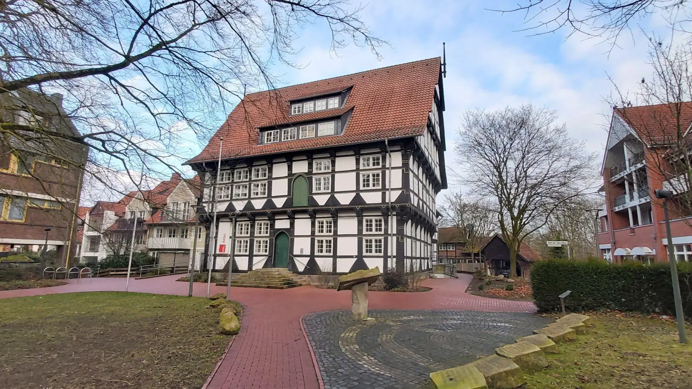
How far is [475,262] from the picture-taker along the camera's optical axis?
4862 centimetres

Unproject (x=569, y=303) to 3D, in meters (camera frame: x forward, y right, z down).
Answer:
(10.84, 6.62, 3.22)

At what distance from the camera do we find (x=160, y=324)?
8.97 meters

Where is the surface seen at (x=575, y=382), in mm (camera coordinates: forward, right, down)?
(4770, 2978, 2450)

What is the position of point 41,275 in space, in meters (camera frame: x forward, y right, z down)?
(21.91, -18.20, 4.82)

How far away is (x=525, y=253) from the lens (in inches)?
1521

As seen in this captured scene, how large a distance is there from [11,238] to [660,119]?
3208 cm

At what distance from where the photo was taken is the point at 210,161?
2455 centimetres

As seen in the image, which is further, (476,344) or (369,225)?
(369,225)

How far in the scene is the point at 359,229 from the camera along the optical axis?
20938 millimetres

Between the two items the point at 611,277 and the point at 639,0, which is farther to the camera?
the point at 611,277

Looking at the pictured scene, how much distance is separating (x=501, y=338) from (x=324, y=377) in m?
4.43

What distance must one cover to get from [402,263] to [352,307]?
32.6 ft

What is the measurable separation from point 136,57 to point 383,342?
6.70 metres

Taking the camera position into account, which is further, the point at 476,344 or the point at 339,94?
the point at 339,94

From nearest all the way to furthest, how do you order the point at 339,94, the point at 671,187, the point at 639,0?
the point at 639,0 → the point at 671,187 → the point at 339,94

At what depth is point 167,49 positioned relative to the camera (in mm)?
5328

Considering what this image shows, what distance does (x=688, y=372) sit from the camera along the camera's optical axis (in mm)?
5070

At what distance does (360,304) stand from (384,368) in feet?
14.4

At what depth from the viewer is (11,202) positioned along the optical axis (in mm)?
7094

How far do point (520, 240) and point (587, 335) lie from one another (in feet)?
59.0

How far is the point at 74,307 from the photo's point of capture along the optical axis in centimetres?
1173

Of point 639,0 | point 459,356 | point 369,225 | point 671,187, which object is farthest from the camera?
point 369,225
